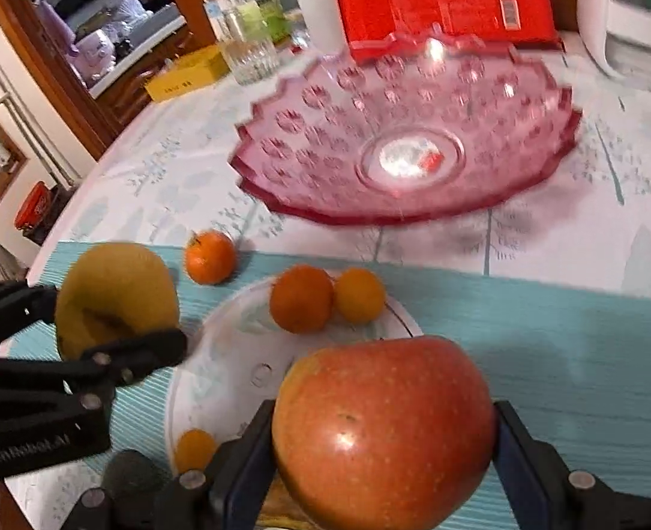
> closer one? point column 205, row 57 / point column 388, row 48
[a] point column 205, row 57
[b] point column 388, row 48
[b]
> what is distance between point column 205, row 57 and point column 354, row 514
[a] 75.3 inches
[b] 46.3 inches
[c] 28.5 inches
[c]
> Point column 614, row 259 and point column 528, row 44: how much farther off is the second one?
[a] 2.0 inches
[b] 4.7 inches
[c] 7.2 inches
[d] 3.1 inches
[c]
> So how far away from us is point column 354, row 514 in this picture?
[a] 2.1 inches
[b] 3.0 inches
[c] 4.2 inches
[b]
